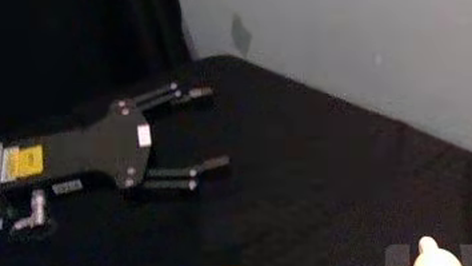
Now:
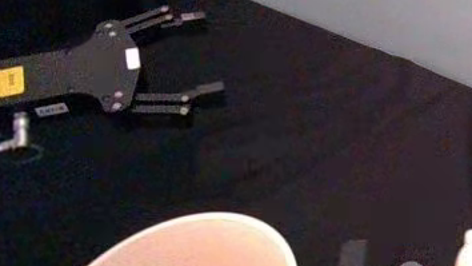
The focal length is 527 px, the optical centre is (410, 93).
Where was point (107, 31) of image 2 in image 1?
[120, 109]
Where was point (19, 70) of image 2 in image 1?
[38, 149]
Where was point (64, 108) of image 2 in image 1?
[79, 185]
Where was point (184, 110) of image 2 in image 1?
[192, 184]
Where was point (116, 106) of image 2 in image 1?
[129, 182]
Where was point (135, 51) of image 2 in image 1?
[146, 128]
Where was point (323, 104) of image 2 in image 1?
[323, 169]
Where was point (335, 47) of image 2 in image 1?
[334, 111]
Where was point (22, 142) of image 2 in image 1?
[39, 219]
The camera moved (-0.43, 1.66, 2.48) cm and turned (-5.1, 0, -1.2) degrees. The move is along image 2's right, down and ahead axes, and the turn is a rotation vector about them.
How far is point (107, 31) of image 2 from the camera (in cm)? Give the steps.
In image 1: (120, 109)
Lens distortion: small
With the camera's turn undone = (120, 109) rotated by (5.1, 0, 1.2) degrees = (120, 56)
Disparity in y = 56 - 31 = 25 px
Pixels from centre = 56 - 93 = -37 px
Depth = (focal length * move down - pixels from centre * move ahead) / disparity = (527 * 1.66 - (-37) * 2.48) / 25 = (874.82 - (-91.76)) / 25 = 966.58 / 25 = 38.7 cm
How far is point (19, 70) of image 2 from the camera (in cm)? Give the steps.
In image 1: (38, 149)
Lens distortion: too large to triangulate
Depth ≈ 34.9 cm
